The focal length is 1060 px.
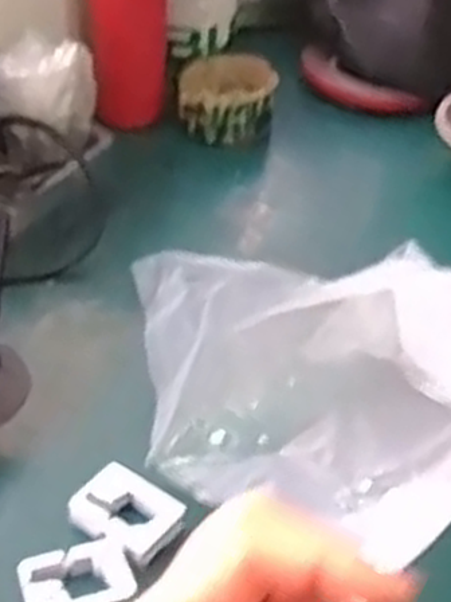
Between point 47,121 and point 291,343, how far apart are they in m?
0.274

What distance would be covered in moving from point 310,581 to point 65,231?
23.07 inches

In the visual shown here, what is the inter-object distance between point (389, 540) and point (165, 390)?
0.163 metres

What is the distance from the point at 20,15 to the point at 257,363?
0.365 m

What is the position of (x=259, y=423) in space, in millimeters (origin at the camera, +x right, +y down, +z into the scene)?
(21, 78, 667)

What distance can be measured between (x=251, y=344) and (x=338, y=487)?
106 mm

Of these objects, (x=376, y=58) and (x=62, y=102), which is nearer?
(x=62, y=102)

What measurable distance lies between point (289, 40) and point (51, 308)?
424mm

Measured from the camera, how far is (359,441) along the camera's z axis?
0.691 meters

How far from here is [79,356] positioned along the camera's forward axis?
0.738m

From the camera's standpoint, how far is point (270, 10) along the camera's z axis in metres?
1.097

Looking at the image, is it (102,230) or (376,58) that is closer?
(102,230)

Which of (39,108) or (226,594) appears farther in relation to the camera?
(39,108)

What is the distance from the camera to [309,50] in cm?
104.8

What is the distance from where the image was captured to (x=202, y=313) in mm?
616

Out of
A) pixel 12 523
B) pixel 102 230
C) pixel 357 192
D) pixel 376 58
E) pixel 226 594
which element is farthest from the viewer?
pixel 376 58

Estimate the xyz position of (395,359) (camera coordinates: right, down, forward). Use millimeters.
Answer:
(114, 40, 724)

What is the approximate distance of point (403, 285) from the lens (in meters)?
0.656

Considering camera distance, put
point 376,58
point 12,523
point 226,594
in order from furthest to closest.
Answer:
point 376,58 → point 12,523 → point 226,594

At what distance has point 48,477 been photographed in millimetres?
665

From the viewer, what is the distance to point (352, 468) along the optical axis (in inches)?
26.37

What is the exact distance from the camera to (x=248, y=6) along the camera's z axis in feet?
3.591

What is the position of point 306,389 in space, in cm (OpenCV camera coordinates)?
(5.3, 5.8, 69.7)
